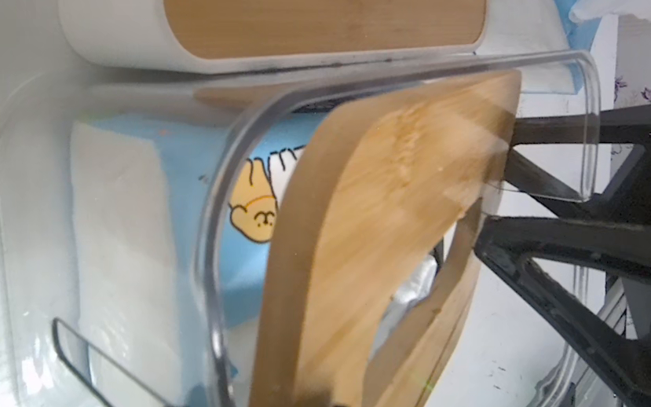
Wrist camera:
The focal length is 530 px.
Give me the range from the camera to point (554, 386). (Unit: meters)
approximately 0.586 m
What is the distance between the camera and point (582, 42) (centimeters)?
approximately 31.9 cm
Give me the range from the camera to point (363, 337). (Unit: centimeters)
approximately 10.7 cm
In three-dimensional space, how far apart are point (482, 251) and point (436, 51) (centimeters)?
approximately 7.5 cm
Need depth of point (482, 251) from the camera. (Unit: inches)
approximately 8.0 in
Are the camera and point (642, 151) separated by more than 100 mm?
yes
